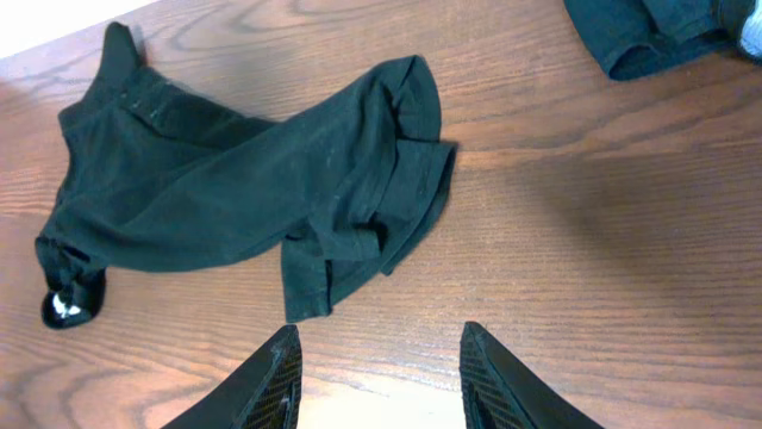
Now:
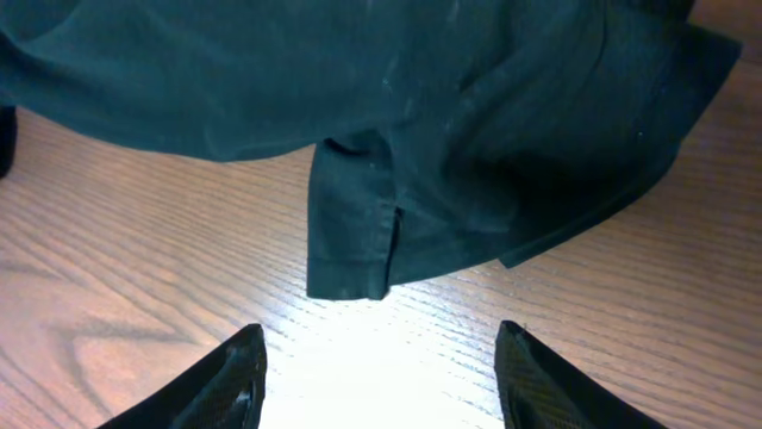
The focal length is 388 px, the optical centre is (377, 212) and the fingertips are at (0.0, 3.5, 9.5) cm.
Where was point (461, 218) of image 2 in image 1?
[354, 254]
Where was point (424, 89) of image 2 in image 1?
[319, 196]
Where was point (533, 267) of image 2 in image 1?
[401, 273]
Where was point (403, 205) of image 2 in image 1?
[327, 257]
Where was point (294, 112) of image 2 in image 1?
[267, 226]
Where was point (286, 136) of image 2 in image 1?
[262, 235]
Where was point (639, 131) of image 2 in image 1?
[420, 191]
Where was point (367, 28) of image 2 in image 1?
[291, 176]
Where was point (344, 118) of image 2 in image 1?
[286, 219]
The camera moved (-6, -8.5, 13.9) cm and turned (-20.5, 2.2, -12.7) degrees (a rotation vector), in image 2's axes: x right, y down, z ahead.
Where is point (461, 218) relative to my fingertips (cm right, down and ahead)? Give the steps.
Same point in image 1: (354, 254)
Lens distortion: small
Without the rotation = (354, 254) rotated by (20.5, -2.2, 12.7) degrees = (345, 106)
Parallax in x = 345 - 461 = -116 px
Pixels from centre = 345 - 377 = -32 px
Depth = (focal length · move right - pixels from centre · move ahead) / parallax = (388 · (-6) - (-32) · 13.9) / (-116) = (-2328 - (-444.8)) / (-116) = -1883.2 / (-116) = 16.2 cm
Right of the camera = (x - centre x) · depth / focal length = (461 - 377) · 16.2 / 388 = 3.5 cm
Down from the camera = (y - centre y) · depth / focal length = (218 - 212) · 16.2 / 388 = 0.3 cm
From the fingertips = (right, down, depth) - fingertips = (3.5, 0.3, 16.2) - (0.0, 3.5, 9.5) = (3.5, -3.2, 6.7) cm
If I closed now, would that point be between the fingertips? no
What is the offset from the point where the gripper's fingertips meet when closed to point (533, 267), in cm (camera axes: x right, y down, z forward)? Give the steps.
Same point in image 1: (401, 273)
Lens distortion: small
Without the rotation = (401, 273) rotated by (20.5, -2.2, 12.7) degrees = (388, 136)
Parallax in x = 388 - 533 = -145 px
Pixels from centre = 388 - 377 = 11 px
Depth = (focal length · move right - pixels from centre · move ahead) / parallax = (388 · (-6) - 11 · 13.9) / (-145) = (-2328 - 152.9) / (-145) = -2480.9 / (-145) = 17.1 cm
Right of the camera = (x - centre x) · depth / focal length = (533 - 377) · 17.1 / 388 = 6.9 cm
Down from the camera = (y - centre y) · depth / focal length = (267 - 212) · 17.1 / 388 = 2.4 cm
From the fingertips = (right, down, depth) - fingertips = (6.9, 2.4, 17.1) - (0.0, 3.5, 9.5) = (6.9, -1.1, 7.6) cm
If I closed now, would that point be between the fingertips? no
